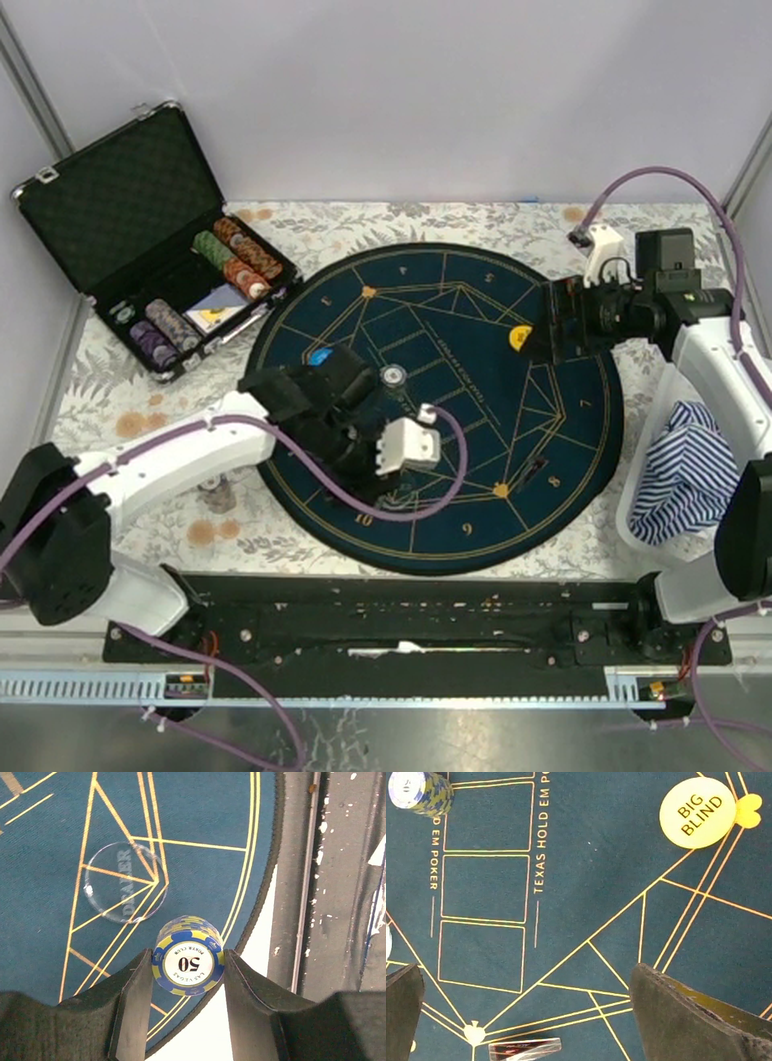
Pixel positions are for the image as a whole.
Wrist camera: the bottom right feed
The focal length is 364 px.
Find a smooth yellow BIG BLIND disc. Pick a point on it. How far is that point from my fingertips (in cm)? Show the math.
Where the fingertips would meet: at (525, 971), depth: about 14.9 cm
Smooth yellow BIG BLIND disc: at (696, 812), depth: about 26.1 cm
Forward = object depth - fingertip depth = 26.1 - 14.9 = 11.2 cm
Right of the fingertips: about 12.4 cm
Down from the fingertips: about -10.1 cm
Distance = sqrt(forward^2 + right^2 + down^2) = sqrt(11.2^2 + 12.4^2 + (-10.1)^2) = 19.5 cm
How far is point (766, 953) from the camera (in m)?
0.253
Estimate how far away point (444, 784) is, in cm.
32.8
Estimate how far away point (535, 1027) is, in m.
0.323
